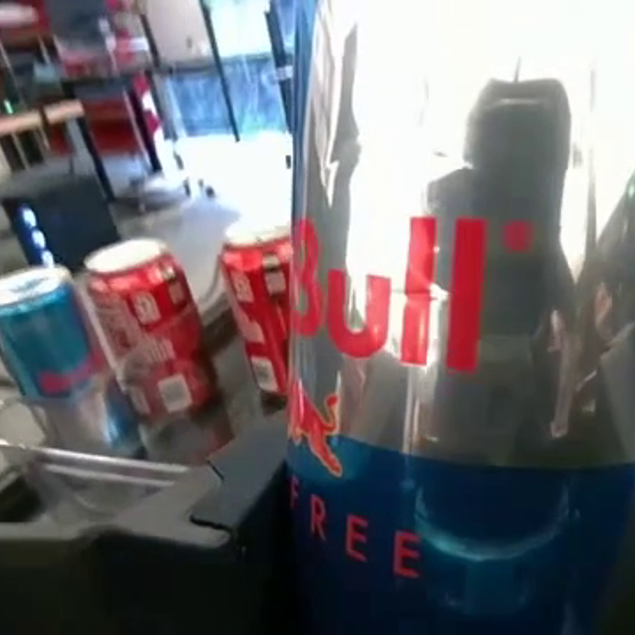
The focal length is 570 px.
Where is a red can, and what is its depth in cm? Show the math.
Position in the image: (141, 298)
Endpoints: (122, 241), (181, 411)
Size in pixels = sqrt((181 - 122)^2 + (411 - 241)^2) = 180 px
Physical size ≈ 12.9 cm
Distance = focal length * physical size / size in pixels = 570 * 12.9 / 180 = 40.9 cm
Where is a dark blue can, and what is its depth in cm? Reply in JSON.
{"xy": [29, 302], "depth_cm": 32.1}
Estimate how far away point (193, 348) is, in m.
0.416
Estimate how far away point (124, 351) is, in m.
0.395
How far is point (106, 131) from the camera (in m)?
3.816
